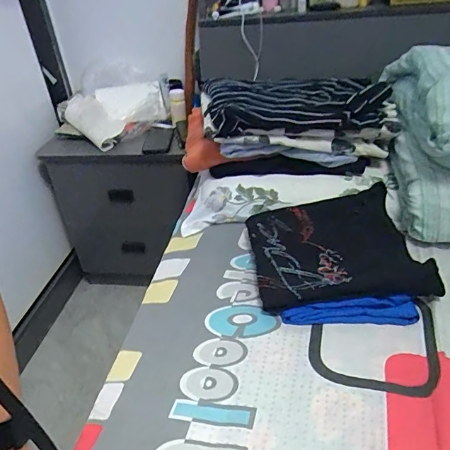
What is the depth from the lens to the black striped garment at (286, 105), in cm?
89.7
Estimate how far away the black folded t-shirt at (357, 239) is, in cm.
73.3
